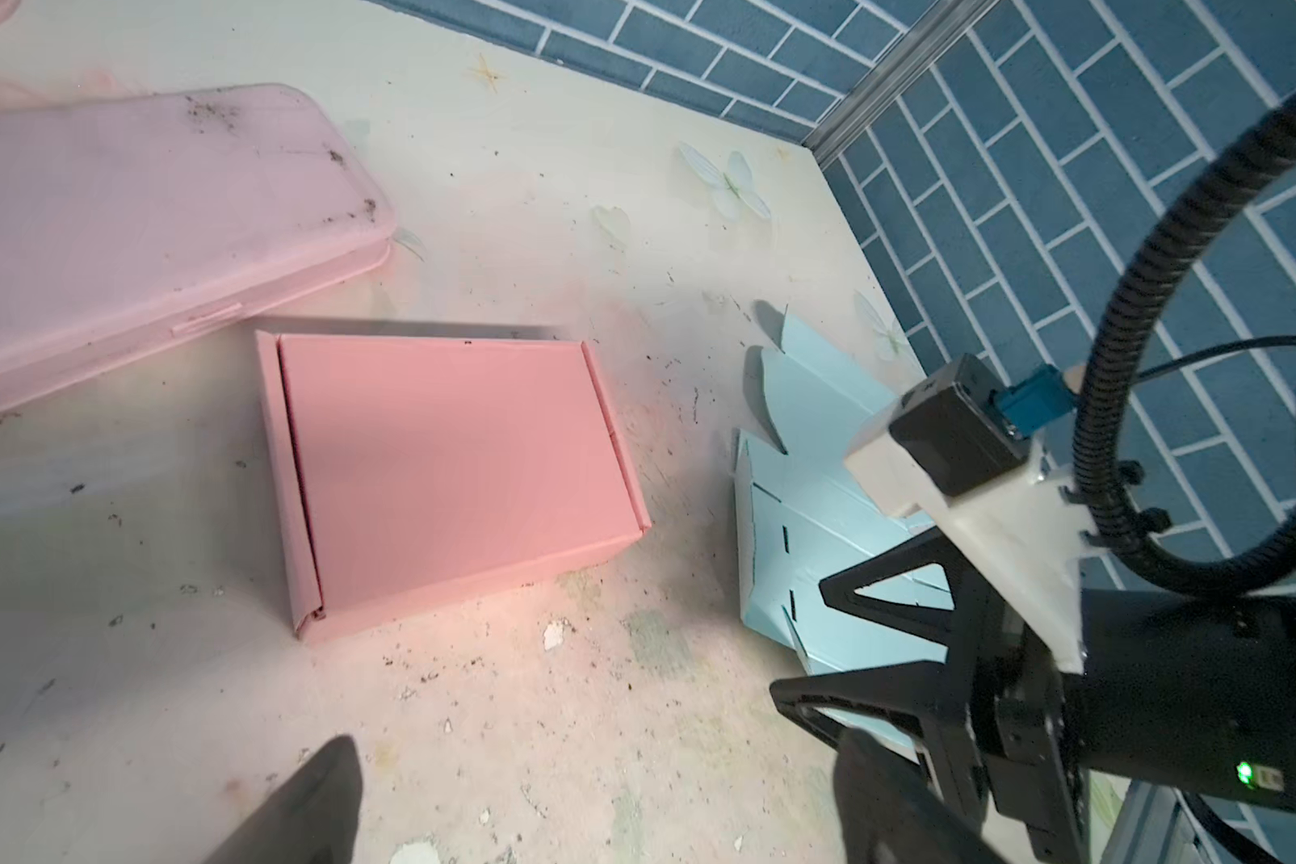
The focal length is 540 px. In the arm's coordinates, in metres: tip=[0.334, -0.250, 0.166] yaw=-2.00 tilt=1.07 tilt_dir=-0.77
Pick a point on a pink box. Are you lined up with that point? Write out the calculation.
Pink box: pixel (443, 459)
Going straight down, the gripper lands at: (375, 767)
Gap right in the image: about -0.002 m
Gap up in the image: about 0.103 m
Image right, in the arm's axes = (cos(yaw), sin(yaw)) = (cos(-2.00), sin(-2.00)) = (-0.416, -0.909)
Image up, in the arm's axes = (-sin(yaw), cos(yaw)) = (0.909, -0.416)
Move = gap right * image right + gap up * image up = -0.002 * (-0.416, -0.909) + 0.103 * (0.909, -0.416) = (0.094, -0.041) m
New position = tip + move = (0.334, -0.250) + (0.094, -0.041) = (0.428, -0.291) m
Distance to move = sqrt(0.094^2 + (-0.041)^2) = 0.103 m
Lined up (within 0.02 m)? 0.103 >= 0.02, so no
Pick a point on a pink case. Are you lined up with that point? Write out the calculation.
Pink case: pixel (90, 249)
Going straight down, the gripper lands at: (375, 767)
Gap right in the image: about -0.136 m
Gap up in the image: about 0.155 m
Image right, in the arm's axes = (cos(yaw), sin(yaw)) = (cos(-2.00), sin(-2.00)) = (-0.416, -0.909)
Image up, in the arm's axes = (-sin(yaw), cos(yaw)) = (0.909, -0.416)
Move = gap right * image right + gap up * image up = -0.136 * (-0.416, -0.909) + 0.155 * (0.909, -0.416) = (0.197, 0.059) m
New position = tip + move = (0.334, -0.250) + (0.197, 0.059) = (0.531, -0.191) m
Distance to move = sqrt(0.197^2 + 0.059^2) = 0.206 m
Lined up (within 0.02 m)? 0.206 >= 0.02, so no
